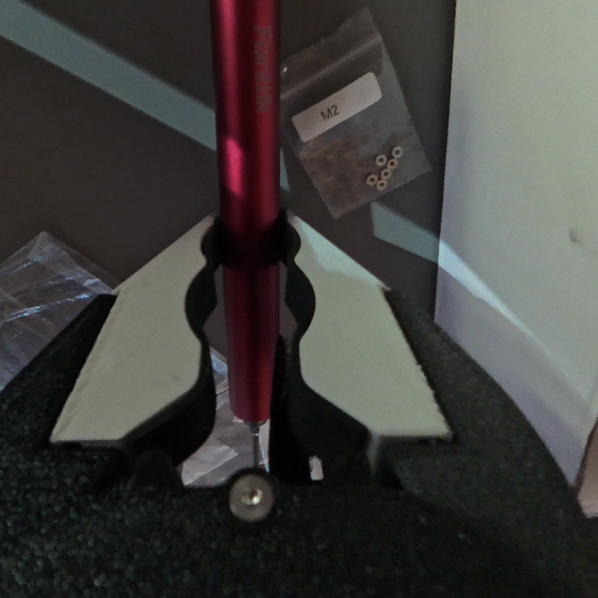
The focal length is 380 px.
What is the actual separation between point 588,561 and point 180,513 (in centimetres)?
5.3

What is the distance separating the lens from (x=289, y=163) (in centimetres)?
14.0

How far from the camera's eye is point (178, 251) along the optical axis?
105 mm

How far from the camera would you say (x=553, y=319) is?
104 millimetres

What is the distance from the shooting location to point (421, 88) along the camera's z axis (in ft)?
0.425

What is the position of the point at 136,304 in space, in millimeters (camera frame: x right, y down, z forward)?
(-40, 1, 87)

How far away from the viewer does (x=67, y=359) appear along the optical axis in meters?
0.073

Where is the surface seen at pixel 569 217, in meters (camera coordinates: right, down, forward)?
(0.058, -0.019, 0.090)

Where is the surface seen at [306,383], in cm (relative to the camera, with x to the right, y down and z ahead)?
(0.0, 1.5, 7.5)

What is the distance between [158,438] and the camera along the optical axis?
0.218ft

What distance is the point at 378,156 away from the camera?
14.1 centimetres

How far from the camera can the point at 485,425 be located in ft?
0.236

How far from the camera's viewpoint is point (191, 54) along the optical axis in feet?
0.376
